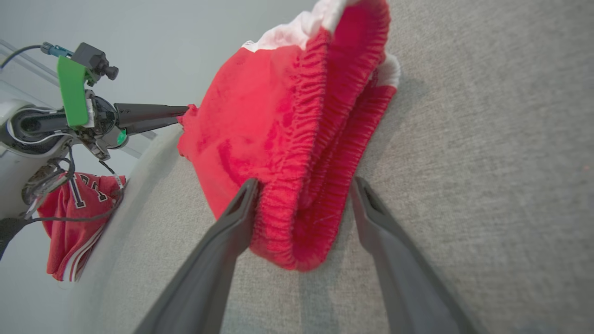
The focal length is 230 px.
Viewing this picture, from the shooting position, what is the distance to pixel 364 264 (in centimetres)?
8.5

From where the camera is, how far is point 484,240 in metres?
0.066

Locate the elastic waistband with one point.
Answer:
[319, 116]

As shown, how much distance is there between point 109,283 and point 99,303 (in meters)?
0.026

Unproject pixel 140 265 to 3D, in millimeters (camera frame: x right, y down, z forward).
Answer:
(-143, 92, 206)

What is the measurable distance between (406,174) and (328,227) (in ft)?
0.126

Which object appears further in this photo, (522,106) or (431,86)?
(431,86)

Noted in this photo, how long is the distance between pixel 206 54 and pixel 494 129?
0.706 meters

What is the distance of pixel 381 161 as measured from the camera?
0.321ft

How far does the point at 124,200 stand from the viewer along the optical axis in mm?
366

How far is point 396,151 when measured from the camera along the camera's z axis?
0.314ft

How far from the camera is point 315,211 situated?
0.102 m

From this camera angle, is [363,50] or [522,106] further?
[363,50]

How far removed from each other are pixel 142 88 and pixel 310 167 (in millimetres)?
877

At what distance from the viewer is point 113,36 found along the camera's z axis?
2.015 ft

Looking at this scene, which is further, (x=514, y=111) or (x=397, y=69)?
(x=397, y=69)

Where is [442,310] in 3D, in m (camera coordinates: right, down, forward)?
(0.035, 0.035, 0.053)

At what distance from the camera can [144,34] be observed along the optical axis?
1.976 feet
